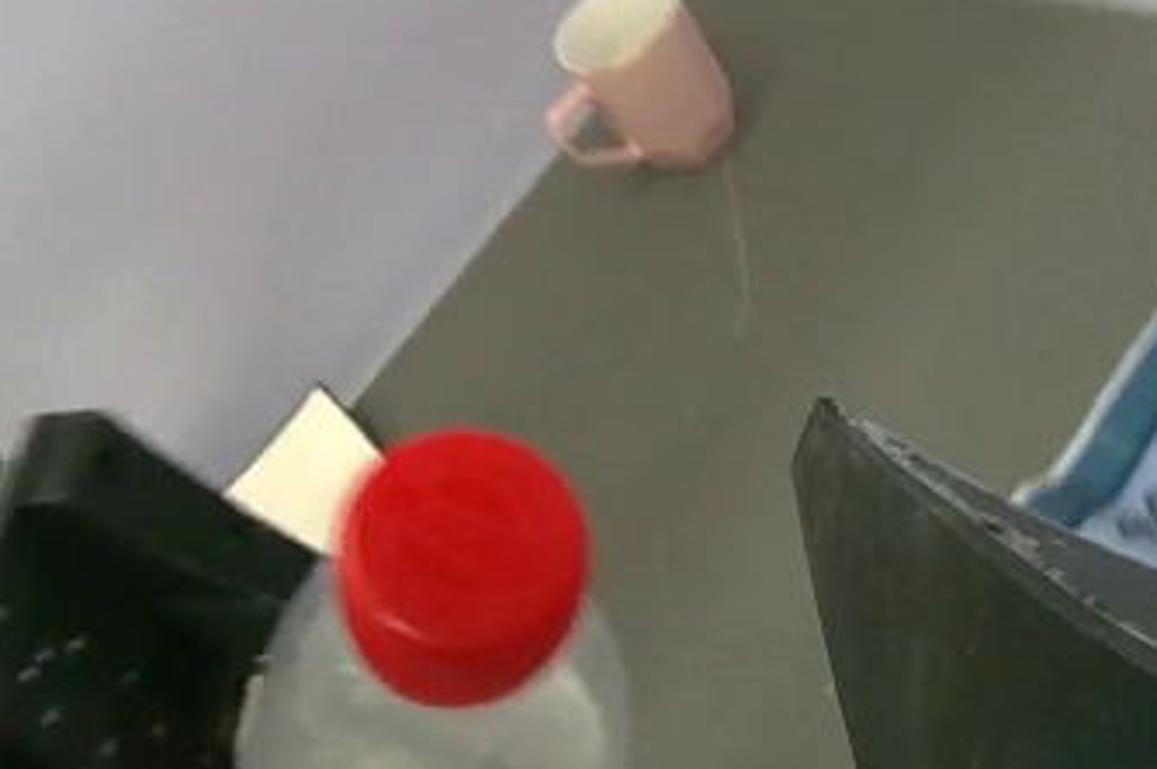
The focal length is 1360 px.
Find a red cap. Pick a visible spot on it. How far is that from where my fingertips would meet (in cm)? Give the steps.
Where the fingertips would meet: at (395, 435), depth ≈ 14.9 cm
Red cap: at (465, 542), depth ≈ 16.5 cm
Forward = object depth − fingertip depth = 16.5 − 14.9 = 1.6 cm
Right of the fingertips ≈ 0.8 cm
Down from the fingertips ≈ 1.5 cm
Total distance = √(forward² + right² + down²) = √(1.6² + 0.8² + 1.5²) = 2.3 cm
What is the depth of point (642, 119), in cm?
84.6
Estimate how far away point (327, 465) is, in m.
0.88
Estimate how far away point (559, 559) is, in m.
0.16
